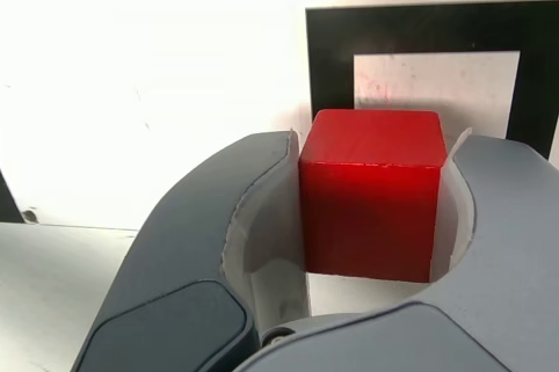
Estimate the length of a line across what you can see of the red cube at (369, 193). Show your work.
Actual size ≈ 5.2 cm
Edges: (363, 276), (376, 110)
Size in the image = √((376 - 363)² + (276 - 110)²) = 167 px
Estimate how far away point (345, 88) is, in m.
0.18
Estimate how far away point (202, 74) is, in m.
0.19
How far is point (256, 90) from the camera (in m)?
0.19
